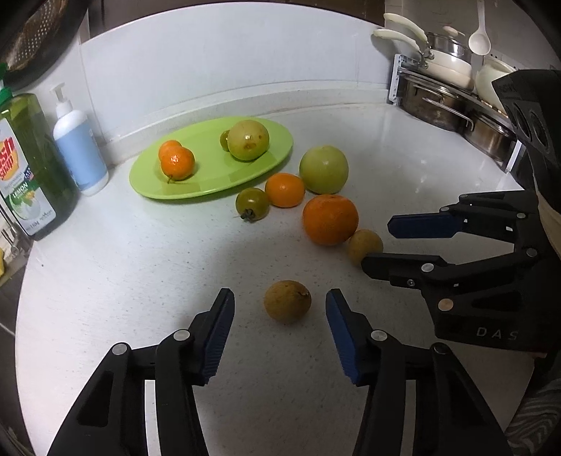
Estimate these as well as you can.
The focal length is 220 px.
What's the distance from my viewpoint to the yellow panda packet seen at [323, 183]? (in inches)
Not in the image.
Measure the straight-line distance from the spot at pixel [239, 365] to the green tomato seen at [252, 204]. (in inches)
About 5 inches.
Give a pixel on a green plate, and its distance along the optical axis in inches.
[210, 187], 8 inches
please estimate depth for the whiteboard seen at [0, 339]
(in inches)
Not in frame.
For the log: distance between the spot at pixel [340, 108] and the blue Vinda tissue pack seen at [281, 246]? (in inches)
Blue Vinda tissue pack not visible.
